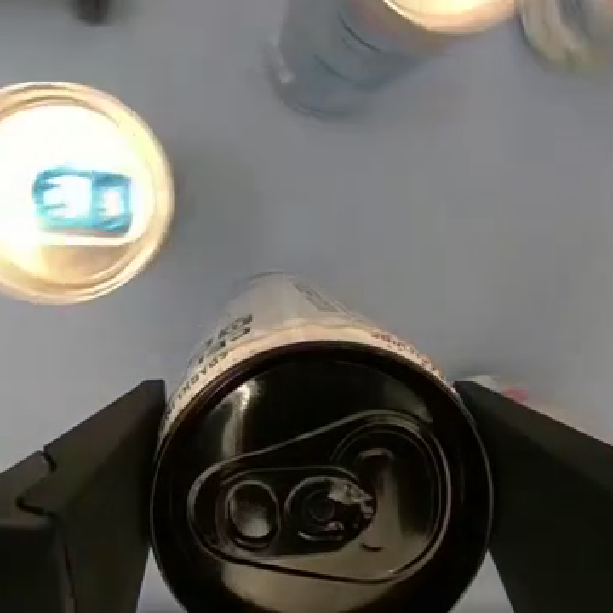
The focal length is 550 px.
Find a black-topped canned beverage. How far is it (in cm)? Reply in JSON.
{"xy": [326, 494], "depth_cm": 8.5}
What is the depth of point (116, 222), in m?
0.131
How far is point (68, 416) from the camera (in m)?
0.267
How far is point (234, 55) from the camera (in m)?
0.254
